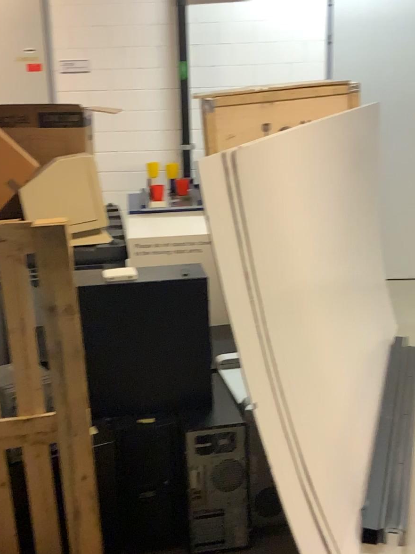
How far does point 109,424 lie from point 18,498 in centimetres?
38

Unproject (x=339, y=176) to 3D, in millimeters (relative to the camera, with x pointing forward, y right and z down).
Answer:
(3554, 630, -479)

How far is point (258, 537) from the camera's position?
261 centimetres

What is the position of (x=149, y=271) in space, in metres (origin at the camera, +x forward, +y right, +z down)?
(2.51, -0.20, -0.02)

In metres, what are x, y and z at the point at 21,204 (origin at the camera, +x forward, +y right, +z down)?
(3.41, -0.85, -0.33)

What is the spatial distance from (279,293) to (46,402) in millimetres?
806

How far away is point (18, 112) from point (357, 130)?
1785mm

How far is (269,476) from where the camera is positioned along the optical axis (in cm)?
258

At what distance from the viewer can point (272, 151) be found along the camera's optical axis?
250 centimetres

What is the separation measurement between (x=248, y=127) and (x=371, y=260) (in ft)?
3.84

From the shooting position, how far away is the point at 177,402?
2.52 m

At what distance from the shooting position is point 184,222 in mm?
3625

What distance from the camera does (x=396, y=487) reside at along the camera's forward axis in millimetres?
2843

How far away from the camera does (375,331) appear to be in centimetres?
413

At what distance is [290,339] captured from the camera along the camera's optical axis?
2.48 m

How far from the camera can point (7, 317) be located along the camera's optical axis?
2.04m
